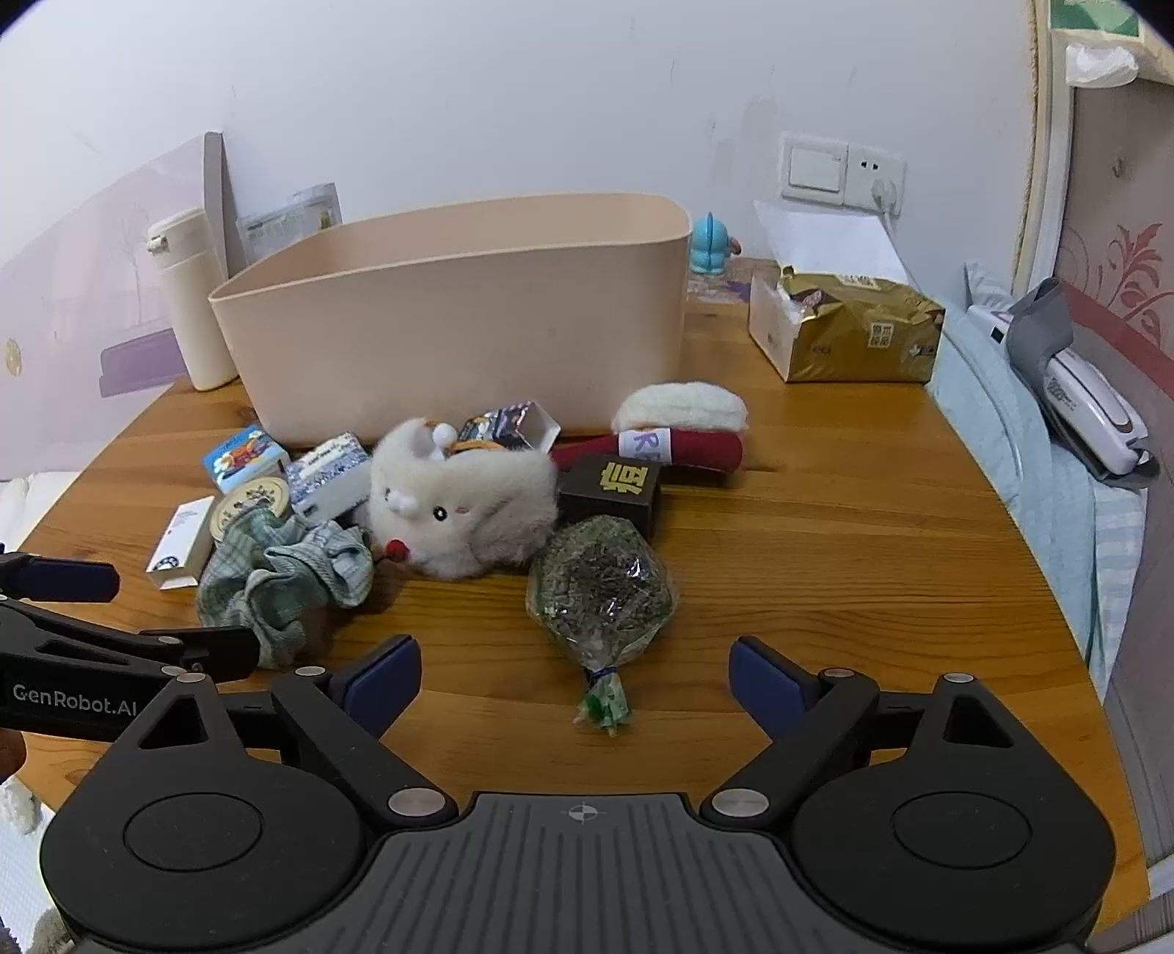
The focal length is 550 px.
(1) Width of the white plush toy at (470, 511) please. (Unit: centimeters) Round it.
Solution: about 6 cm
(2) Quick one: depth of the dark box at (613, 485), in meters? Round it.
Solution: about 0.23 m
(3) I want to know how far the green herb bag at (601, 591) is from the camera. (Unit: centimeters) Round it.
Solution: about 19 cm
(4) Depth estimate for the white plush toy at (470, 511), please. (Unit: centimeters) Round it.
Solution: about 22 cm
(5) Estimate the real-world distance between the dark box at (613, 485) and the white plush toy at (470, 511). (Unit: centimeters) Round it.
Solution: about 6 cm
